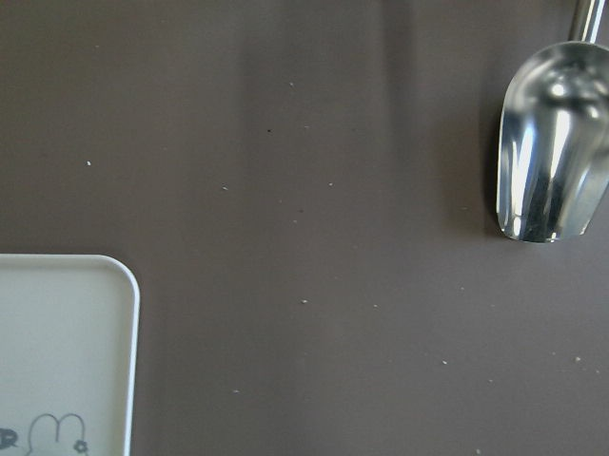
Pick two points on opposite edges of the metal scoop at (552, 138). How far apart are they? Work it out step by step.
Actual size ≈ 14.7 cm
Edge pixels: (552, 46), (552, 241)
Apparent size = 241 - 46 = 195 px
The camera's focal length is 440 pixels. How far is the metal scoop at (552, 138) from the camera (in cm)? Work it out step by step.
Distance from the camera = focal length · actual size / apparent size = 440 · 14.7 / 195 = 33.2 cm
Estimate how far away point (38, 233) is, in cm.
35.5
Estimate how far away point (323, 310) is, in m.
0.35
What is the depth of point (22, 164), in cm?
36.3
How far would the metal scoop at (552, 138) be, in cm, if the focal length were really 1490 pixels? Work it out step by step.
Distance from the camera = focal length · actual size / apparent size = 1490 · 14.7 / 195 = 112.3 cm
